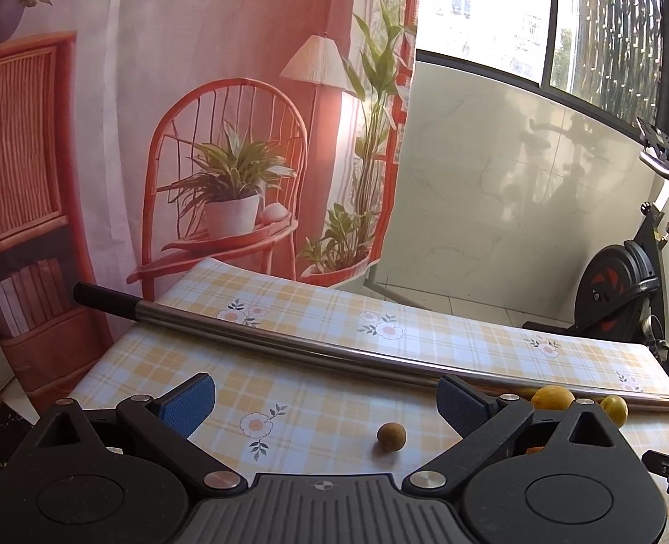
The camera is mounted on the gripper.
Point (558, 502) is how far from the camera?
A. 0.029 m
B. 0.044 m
B. 0.044 m
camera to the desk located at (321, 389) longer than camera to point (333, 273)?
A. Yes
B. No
B. No
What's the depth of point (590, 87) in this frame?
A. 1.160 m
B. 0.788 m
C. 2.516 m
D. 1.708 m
A. 1.160 m
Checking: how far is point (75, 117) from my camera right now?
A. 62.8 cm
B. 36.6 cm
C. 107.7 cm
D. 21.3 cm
B. 36.6 cm
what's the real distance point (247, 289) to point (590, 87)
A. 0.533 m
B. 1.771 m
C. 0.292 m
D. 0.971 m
B. 1.771 m
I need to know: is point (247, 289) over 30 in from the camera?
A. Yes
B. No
B. No
